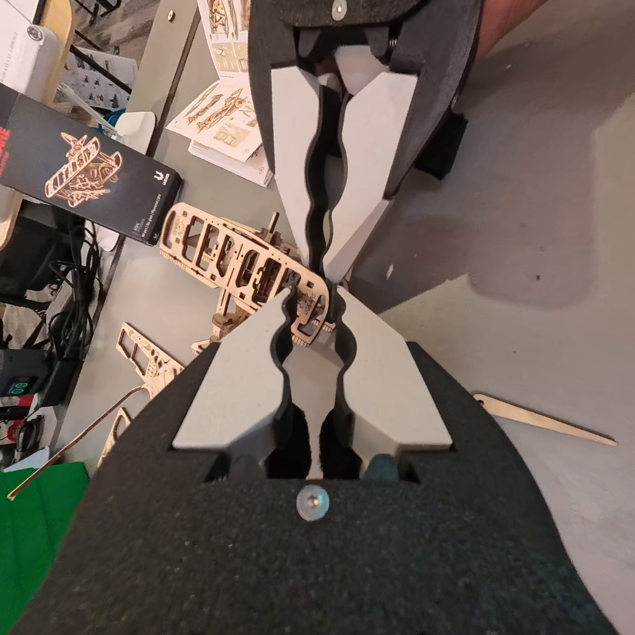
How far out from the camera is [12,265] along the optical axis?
3.333 ft

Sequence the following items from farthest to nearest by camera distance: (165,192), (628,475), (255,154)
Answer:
(165,192), (255,154), (628,475)

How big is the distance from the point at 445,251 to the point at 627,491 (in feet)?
0.429

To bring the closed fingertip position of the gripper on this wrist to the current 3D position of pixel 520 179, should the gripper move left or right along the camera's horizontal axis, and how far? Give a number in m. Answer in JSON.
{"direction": "right", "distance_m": 0.109}

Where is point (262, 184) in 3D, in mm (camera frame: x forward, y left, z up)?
(247, 51, 123)

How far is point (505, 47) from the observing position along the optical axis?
0.155 m

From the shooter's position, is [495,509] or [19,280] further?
[19,280]

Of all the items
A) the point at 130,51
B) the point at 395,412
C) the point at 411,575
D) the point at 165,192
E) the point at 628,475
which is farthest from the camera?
the point at 130,51

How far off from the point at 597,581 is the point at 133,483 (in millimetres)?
179

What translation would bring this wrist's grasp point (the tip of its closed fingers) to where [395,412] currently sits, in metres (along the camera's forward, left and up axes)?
(-0.081, -0.021, -0.040)

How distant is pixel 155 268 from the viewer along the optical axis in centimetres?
34.7

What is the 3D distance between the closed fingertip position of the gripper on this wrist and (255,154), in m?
0.182

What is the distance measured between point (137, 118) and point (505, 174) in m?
0.549

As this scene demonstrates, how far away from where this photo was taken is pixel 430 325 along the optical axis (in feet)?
0.518

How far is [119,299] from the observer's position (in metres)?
0.393

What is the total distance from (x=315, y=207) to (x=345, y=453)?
152mm

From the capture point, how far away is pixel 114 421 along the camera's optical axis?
13.45 inches

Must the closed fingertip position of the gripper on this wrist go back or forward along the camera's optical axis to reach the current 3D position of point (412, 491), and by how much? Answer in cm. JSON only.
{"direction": "back", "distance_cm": 10.1}

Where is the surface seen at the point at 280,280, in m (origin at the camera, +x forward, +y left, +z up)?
(0.151, 0.021, 0.021)

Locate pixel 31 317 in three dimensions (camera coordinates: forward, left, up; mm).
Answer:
(2703, 2904, -2)

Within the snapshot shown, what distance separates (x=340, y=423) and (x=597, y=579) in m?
0.136

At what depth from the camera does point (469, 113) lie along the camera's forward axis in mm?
161

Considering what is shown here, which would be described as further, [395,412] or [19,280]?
[19,280]

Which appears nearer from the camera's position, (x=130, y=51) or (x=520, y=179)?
(x=520, y=179)

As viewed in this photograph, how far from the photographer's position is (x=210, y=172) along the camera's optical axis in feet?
1.002

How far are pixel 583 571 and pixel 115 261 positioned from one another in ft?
1.840

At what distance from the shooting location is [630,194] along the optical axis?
0.119m
